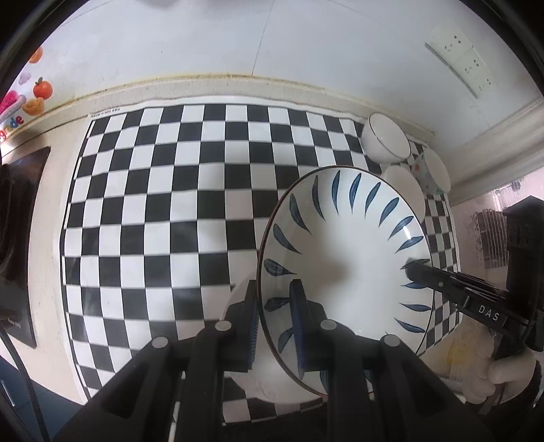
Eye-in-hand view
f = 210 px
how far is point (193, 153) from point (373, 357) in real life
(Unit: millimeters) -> 341 mm
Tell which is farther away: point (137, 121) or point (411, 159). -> Point (411, 159)
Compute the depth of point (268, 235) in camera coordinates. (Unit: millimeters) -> 135 mm
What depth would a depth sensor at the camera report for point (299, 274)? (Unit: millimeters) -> 155 mm
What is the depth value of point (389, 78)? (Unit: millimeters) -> 306 mm
